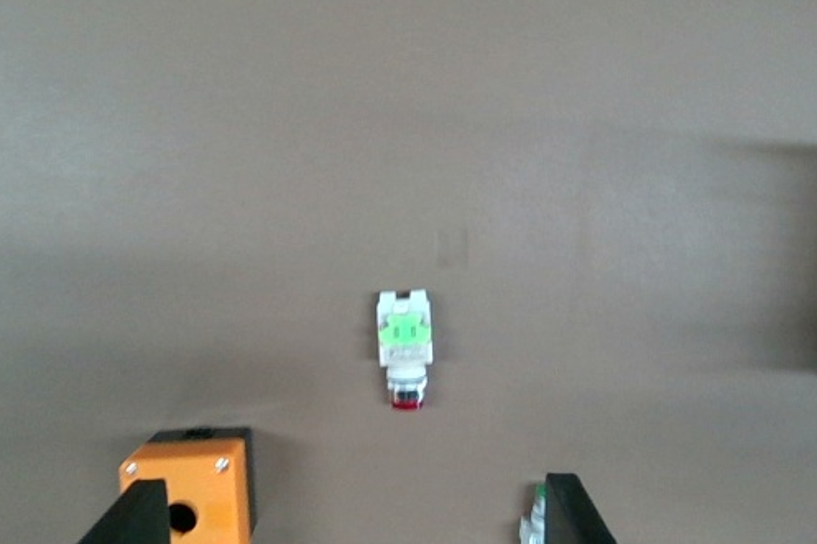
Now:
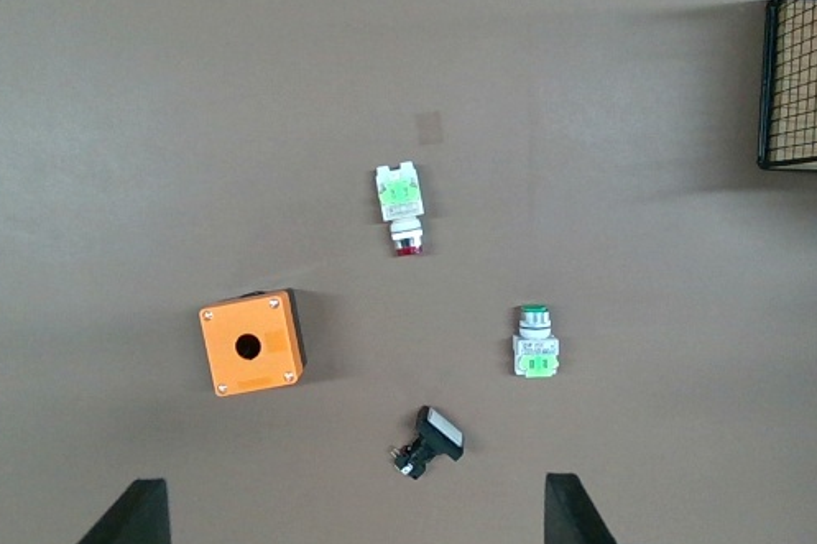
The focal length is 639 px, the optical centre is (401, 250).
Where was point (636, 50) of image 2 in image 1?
[718, 186]
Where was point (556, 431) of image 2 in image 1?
out of view
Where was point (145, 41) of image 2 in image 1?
[103, 89]
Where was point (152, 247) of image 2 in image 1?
[76, 353]
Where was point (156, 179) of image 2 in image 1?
[94, 268]
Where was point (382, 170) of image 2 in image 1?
[386, 297]
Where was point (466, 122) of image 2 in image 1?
[498, 247]
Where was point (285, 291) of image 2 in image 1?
[240, 437]
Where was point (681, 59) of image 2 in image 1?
[769, 205]
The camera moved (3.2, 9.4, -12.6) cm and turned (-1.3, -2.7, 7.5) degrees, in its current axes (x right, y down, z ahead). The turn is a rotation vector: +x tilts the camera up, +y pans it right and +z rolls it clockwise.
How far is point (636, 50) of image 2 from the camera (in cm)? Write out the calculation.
Match in image 1: (718, 186)
Lens distortion: small
Without the rotation = (718, 186) rotated by (1.3, 2.7, -7.5) degrees = (745, 126)
Shift in x = 745 - 636 = 109 px
Pixels from centre = 745 - 401 = 344 px
Depth = (focal length * move right - pixels from centre * move ahead) / shift = (639 * 3.2 - 344 * (-12.6)) / 109 = (2044.8 - (-4334.4)) / 109 = 6379.2 / 109 = 58.5 cm
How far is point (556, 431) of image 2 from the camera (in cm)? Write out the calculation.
Match in image 1: out of view, so can't triangulate
Depth ~ 60.8 cm
